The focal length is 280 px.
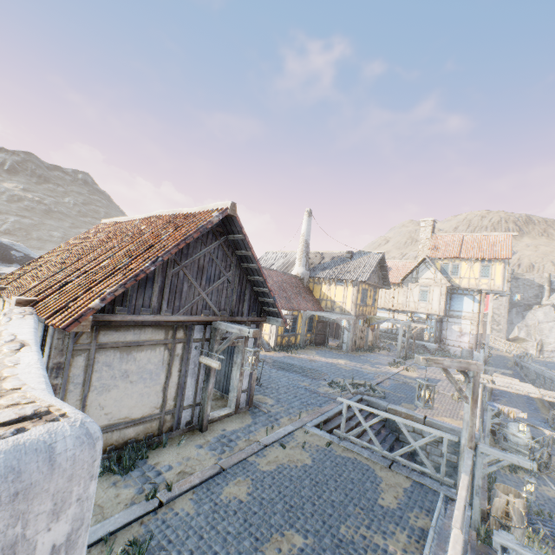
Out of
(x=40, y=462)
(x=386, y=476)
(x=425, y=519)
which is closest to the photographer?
(x=40, y=462)

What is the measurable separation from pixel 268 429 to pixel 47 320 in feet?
20.2

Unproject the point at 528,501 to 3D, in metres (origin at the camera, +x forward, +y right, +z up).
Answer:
(11.62, 10.51, -9.38)

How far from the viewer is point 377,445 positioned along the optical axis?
24.2 ft

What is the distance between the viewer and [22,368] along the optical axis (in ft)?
8.04

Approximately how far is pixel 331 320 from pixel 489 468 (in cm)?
1500

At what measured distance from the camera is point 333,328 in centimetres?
2983

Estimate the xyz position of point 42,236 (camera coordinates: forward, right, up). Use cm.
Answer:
(5862, -4974, 870)

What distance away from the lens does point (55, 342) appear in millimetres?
5016

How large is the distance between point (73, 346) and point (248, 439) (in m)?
4.84

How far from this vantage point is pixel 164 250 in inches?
229

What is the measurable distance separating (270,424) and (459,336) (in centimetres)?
2683

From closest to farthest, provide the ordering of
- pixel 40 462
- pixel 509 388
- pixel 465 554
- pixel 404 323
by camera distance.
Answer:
1. pixel 40 462
2. pixel 465 554
3. pixel 509 388
4. pixel 404 323

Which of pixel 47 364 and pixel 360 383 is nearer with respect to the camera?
pixel 47 364

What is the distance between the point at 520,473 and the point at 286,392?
1289 cm

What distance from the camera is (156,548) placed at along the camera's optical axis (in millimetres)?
4090

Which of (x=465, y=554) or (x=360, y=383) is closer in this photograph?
(x=465, y=554)

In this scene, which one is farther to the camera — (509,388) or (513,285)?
(513,285)

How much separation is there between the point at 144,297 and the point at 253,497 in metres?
4.55

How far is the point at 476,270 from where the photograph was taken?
89.2 ft

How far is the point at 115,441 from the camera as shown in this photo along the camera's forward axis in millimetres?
5977

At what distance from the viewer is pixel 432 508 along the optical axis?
5.70 metres

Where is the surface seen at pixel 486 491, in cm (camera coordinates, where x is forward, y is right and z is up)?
(1131, 850, -871)
